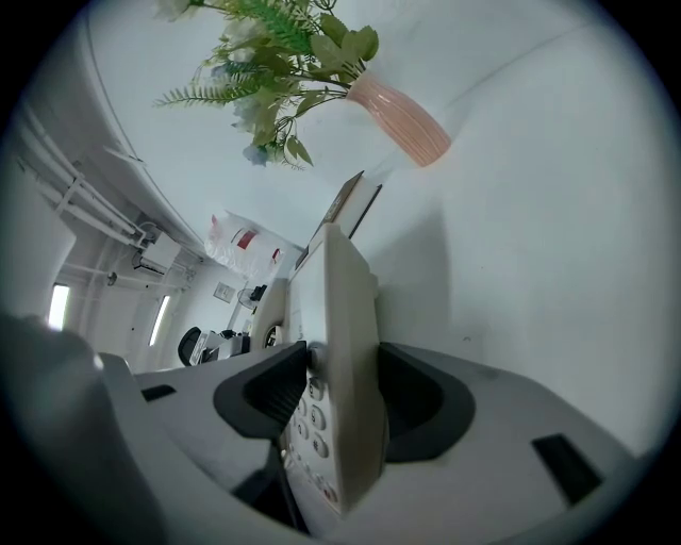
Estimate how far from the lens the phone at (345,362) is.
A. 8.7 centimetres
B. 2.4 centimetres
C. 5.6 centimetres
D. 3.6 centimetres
A.

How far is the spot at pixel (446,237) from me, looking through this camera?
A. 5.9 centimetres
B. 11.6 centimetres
B.

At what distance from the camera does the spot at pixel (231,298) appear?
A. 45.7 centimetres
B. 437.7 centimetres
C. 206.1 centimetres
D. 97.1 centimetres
B.

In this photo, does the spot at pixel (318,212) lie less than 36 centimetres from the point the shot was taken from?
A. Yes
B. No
B.

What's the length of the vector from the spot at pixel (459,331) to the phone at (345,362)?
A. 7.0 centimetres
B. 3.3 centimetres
A.

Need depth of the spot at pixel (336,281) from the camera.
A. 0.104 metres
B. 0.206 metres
A.

